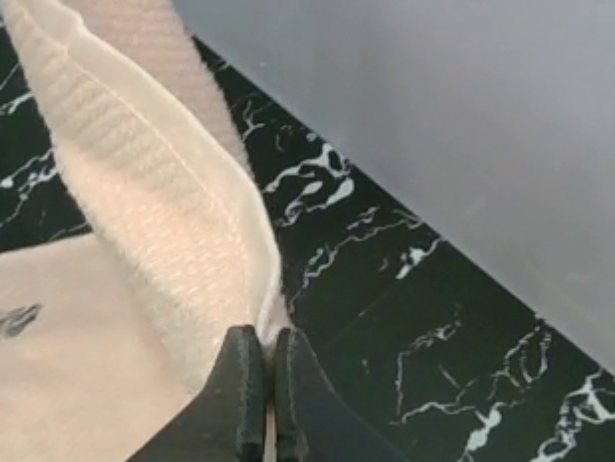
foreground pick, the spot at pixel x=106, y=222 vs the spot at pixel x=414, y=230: the spot at pixel x=106, y=222
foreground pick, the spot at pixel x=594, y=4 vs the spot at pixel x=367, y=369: the spot at pixel x=594, y=4
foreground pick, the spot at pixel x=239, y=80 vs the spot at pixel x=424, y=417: the spot at pixel x=424, y=417
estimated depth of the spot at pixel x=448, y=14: 39cm
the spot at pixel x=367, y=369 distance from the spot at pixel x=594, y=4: 22cm
